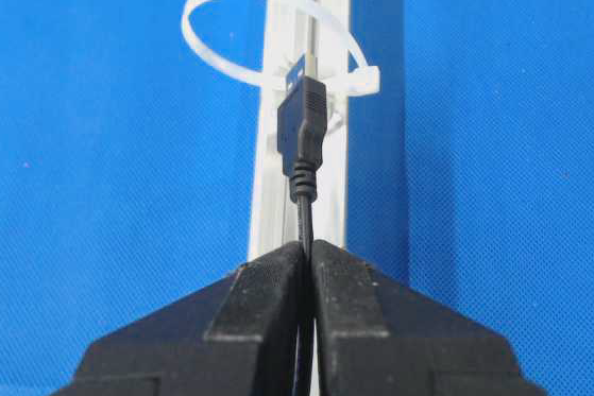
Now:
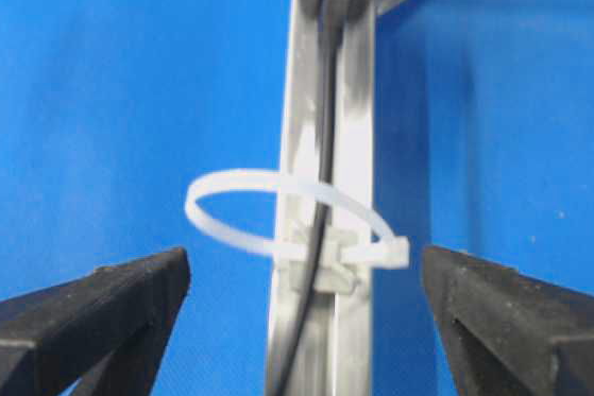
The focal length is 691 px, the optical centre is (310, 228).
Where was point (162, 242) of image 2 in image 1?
[161, 95]
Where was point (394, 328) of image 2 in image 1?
[371, 166]
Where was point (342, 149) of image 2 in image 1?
[324, 4]
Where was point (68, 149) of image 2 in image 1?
[74, 16]
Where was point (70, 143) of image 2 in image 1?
[76, 11]
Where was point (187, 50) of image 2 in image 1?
out of view
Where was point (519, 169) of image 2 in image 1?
[486, 33]
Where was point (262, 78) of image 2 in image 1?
out of view
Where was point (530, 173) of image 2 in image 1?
[497, 36]
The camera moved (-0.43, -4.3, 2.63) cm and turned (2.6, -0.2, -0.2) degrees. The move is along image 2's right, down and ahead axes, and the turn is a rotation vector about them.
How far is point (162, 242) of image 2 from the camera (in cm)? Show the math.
Match in image 1: (161, 95)
Lens distortion: small
Corrected for the turn = (161, 95) rotated by (-2.6, 0.2, 0.2) degrees = (165, 127)
Parallax in y = 127 - 242 = -115 px
Pixels from centre = 127 - 228 = -101 px
Depth = (focal length * move down - pixels from centre * move ahead) / parallax = (691 * (-4.3) - (-101) * 2.63) / (-115) = (-2971.3 - (-265.63)) / (-115) = -2705.67 / (-115) = 23.5 cm
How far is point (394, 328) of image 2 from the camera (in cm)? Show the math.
Match in image 1: (371, 166)
Lens distortion: small
Corrected for the turn = (371, 166) rotated by (-2.6, 0.2, 0.2) degrees = (373, 198)
Parallax in y = 198 - 328 = -130 px
Pixels from centre = 198 - 228 = -30 px
Depth = (focal length * move down - pixels from centre * move ahead) / parallax = (691 * (-4.3) - (-30) * 2.63) / (-130) = (-2971.3 - (-78.9)) / (-130) = -2892.4 / (-130) = 22.2 cm
